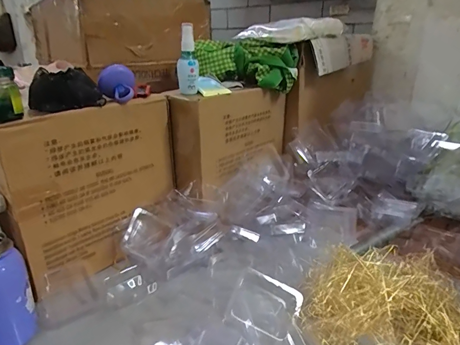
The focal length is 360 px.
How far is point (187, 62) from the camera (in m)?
0.62
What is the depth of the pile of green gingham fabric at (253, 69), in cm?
75.3
